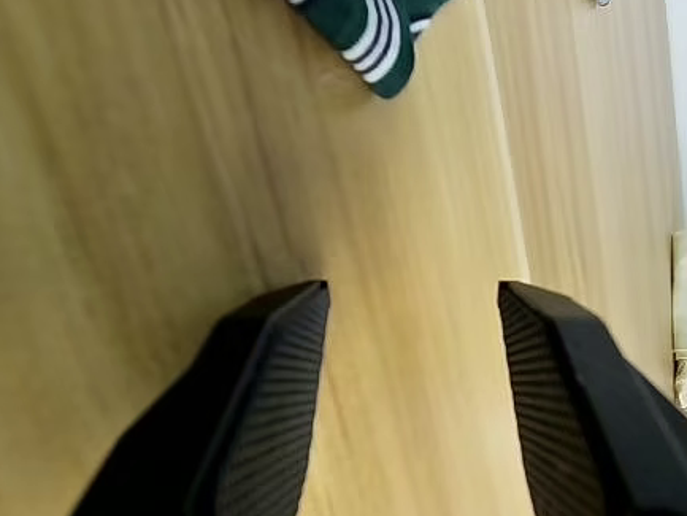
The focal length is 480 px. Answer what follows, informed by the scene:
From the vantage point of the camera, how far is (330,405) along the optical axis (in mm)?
117

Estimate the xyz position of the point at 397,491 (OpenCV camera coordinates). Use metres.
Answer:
(0.015, 0.066, 0.136)

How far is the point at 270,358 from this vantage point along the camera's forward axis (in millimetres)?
68

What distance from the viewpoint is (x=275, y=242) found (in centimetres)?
10.3

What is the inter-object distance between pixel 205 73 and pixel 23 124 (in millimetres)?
31

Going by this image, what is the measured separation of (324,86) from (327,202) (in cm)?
2.7

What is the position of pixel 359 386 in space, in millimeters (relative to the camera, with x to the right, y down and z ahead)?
(4, 33, 124)

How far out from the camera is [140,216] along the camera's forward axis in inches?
3.26

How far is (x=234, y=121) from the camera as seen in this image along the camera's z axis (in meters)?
0.095

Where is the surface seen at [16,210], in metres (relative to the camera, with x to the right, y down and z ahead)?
(-0.048, -0.007, 0.074)

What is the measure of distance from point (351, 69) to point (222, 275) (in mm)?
63

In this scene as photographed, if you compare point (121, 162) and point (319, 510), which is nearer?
point (121, 162)

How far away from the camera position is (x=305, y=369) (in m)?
0.081

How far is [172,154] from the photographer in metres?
0.086

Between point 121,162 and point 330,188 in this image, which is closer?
point 121,162

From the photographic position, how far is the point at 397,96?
0.443 ft

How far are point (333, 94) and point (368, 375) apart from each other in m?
0.072

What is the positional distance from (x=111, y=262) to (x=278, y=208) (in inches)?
1.39

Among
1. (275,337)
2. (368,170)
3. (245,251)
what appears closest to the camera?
(275,337)

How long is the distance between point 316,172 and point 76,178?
0.166 feet

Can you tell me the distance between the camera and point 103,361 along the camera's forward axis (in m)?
0.080

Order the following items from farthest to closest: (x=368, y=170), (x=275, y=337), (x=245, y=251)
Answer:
(x=368, y=170), (x=245, y=251), (x=275, y=337)
